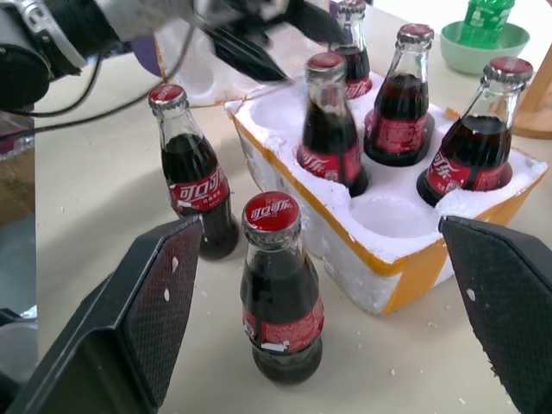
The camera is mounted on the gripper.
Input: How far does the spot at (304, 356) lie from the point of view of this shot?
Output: 23.5 centimetres
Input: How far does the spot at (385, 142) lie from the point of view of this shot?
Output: 31.9 centimetres
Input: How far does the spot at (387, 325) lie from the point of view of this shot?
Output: 29.3 centimetres
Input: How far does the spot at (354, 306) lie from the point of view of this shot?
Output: 30.5 centimetres
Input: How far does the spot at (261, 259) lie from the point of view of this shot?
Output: 18.1 centimetres
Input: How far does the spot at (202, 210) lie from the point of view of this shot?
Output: 30.1 centimetres
